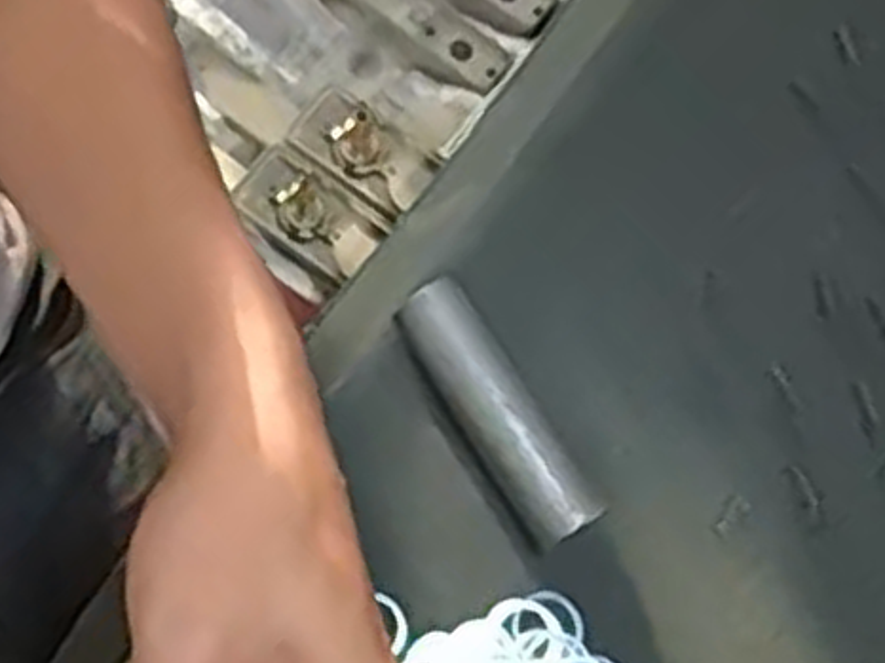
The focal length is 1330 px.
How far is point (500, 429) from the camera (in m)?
0.43
